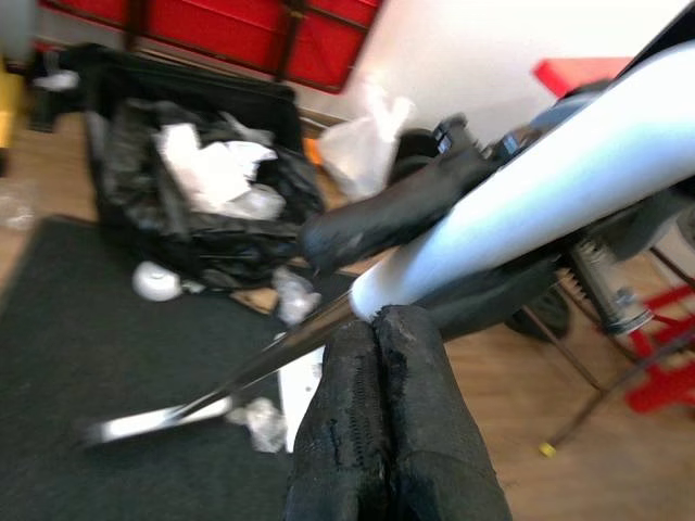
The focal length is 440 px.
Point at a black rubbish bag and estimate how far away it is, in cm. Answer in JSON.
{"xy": [128, 94], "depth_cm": 91.9}
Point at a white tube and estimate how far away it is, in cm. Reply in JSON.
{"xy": [626, 147], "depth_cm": 12.2}
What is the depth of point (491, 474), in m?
0.060
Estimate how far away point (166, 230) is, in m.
0.803
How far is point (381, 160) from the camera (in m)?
1.242
